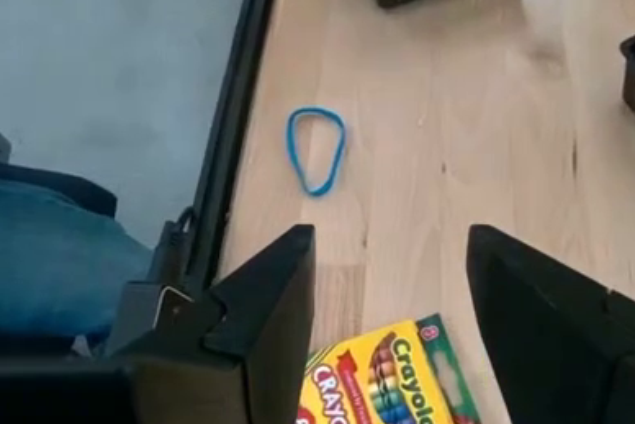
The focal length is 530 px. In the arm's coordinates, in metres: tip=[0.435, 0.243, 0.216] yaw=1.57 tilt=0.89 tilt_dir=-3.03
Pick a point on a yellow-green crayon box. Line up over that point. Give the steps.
Yellow-green crayon box: pixel (385, 398)
Spot straight below the gripper: (420, 384)
Offset right in the image ~ -0.020 m
Offset up in the image ~ -0.007 m
Image right, in the arm's axes = (cos(yaw), sin(yaw)) = (cos(1.57), sin(1.57)) = (0.001, 1.000)
Image up, in the arm's axes = (-sin(yaw), cos(yaw)) = (-1.000, 0.001)
Move = offset right * image right + offset up * image up = -0.020 * (0.001, 1.000) + (-0.007) * (-1.000, 0.001) = (0.007, -0.020) m
Target = tip + move = (0.435, 0.243) + (0.007, -0.020) = (0.442, 0.223) m
Length of the move = sqrt(0.007**2 + (-0.020)**2) = 0.021 m
Already lined up (within 0.02 m)? 0.021 >= 0.02, so no
